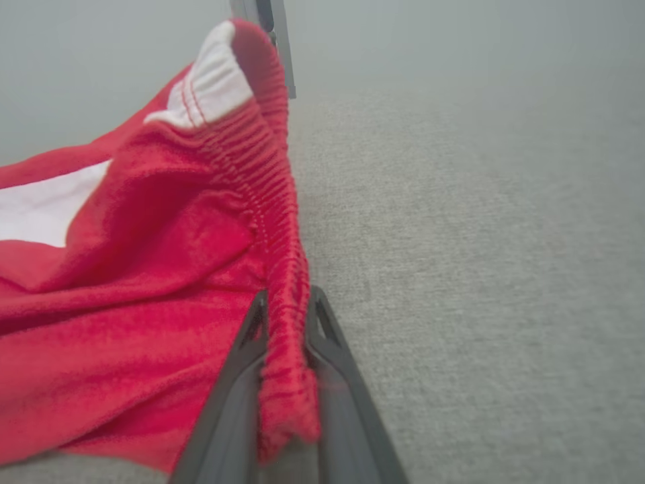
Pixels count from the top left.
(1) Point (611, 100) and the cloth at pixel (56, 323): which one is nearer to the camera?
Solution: The cloth at pixel (56, 323) is closest.
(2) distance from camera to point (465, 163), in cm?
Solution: It's about 16.3 centimetres away.
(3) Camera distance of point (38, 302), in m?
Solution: Around 0.096 metres.
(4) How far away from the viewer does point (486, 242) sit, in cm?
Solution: Looks like 12.2 centimetres.
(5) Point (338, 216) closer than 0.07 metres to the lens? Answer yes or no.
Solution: No
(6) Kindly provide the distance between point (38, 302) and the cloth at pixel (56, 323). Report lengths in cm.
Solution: Just about 0.9 centimetres.
